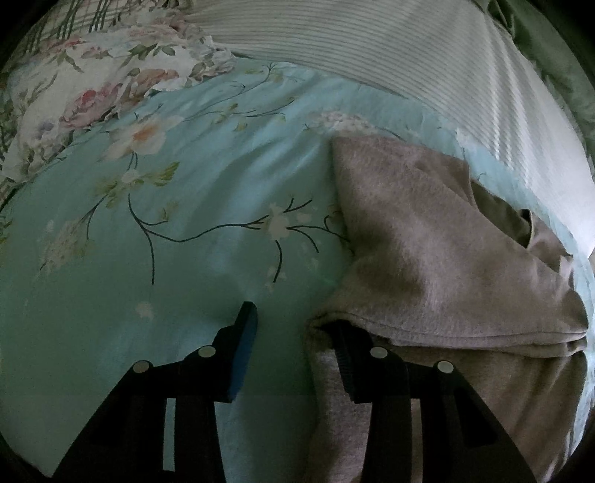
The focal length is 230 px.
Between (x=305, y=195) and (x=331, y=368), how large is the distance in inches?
5.02

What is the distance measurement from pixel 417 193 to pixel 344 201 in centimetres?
6.9

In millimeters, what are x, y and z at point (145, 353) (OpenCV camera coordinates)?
(-85, 60, 103)

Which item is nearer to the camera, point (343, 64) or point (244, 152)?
point (244, 152)

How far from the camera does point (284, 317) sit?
12.8 centimetres

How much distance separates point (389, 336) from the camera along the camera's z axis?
10.1 cm

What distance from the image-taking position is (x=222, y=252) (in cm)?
14.5

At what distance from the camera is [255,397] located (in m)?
0.102

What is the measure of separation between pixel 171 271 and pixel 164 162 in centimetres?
11.7

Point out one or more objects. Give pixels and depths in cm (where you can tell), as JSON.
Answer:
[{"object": "white ribbed pillow", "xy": [409, 48]}, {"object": "pale turquoise bedsheet", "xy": [167, 223], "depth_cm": 15.1}, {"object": "grey-brown knit garment", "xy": [428, 260], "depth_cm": 12.2}]

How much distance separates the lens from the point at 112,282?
0.120 m

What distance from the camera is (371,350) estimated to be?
7.7 cm

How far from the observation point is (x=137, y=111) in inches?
9.04

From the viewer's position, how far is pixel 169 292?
126 mm

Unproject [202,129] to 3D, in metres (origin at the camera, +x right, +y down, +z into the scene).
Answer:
(-0.099, -0.132, 0.213)

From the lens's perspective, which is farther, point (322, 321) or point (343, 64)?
point (343, 64)

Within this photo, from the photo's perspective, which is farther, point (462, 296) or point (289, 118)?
point (289, 118)

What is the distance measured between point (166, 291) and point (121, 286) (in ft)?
0.117
